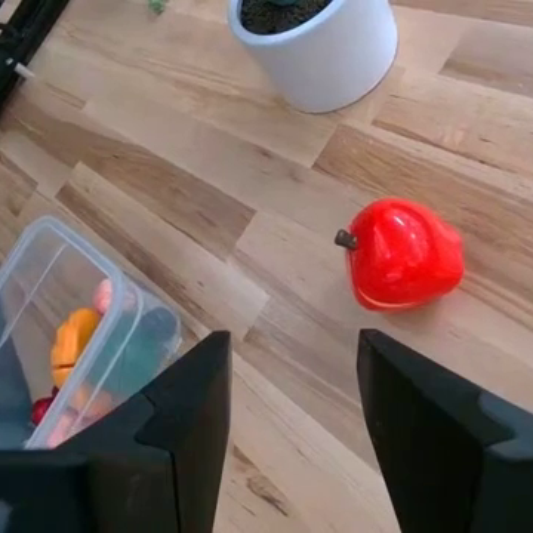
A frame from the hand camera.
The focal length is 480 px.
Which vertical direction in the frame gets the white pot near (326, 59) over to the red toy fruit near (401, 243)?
down

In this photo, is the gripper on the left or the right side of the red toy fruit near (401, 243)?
left

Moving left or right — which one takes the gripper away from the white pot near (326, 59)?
left

